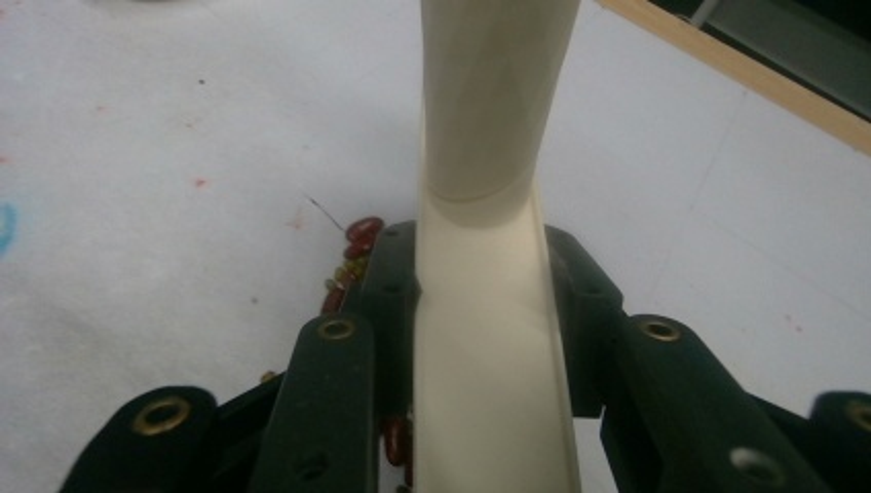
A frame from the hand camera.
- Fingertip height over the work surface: 6.3 centimeters.
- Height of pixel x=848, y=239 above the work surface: 0.0 centimeters.
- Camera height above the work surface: 15.7 centimeters.
